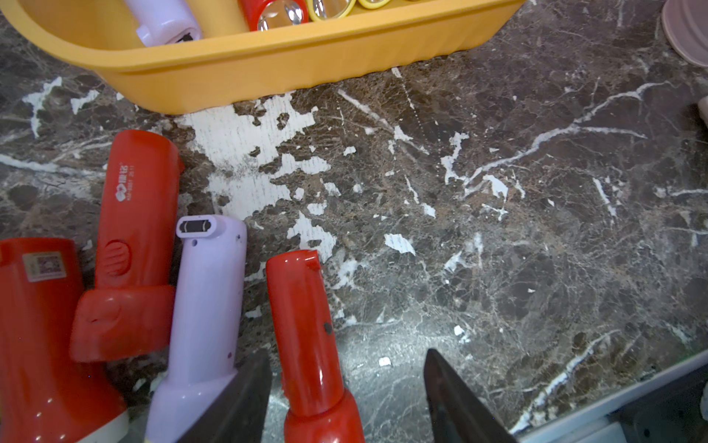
1. How far in the gripper's pointing direction does the red flashlight near (124, 312) lie beyond the fingertips? I need it in mm.
32 mm
2. Should the TCP slide left or right to align with the red flashlight near (124, 312)?
left
